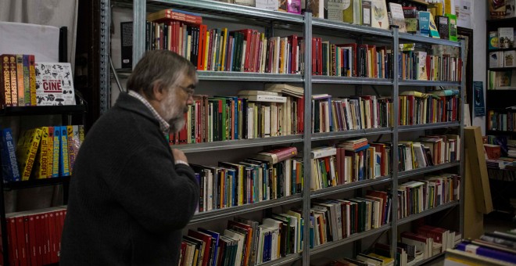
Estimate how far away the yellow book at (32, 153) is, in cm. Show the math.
Edges: (35, 128), (26, 180)
Physical span ≈ 23.4 cm
Span in the image = sqrt((35 - 26)^2 + (180 - 128)^2) = 53 px
Focal length ≈ 480 px
Depth = focal length * physical span / span in the image = 480 * 23.4 / 53 = 211.9 cm
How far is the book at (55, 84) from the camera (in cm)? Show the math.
Edges: (55, 62), (55, 105)
Physical span ≈ 19.8 cm
Span in the image = 105 - 62 = 43 px
Depth = focal length * physical span / span in the image = 480 * 19.8 / 43 = 221.0 cm
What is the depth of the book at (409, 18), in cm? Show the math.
Edges: (410, 6), (410, 32)
Physical span ≈ 23.4 cm
Span in the image = 32 - 6 = 26 px
Depth = focal length * physical span / span in the image = 480 * 23.4 / 26 = 432.0 cm
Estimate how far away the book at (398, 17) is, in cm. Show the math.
Edges: (395, 3), (399, 31)
Physical span ≈ 25.1 cm
Span in the image = sqrt((399 - 395)^2 + (31 - 3)^2) = 28 px
Depth = focal length * physical span / span in the image = 480 * 25.1 / 28 = 430.3 cm
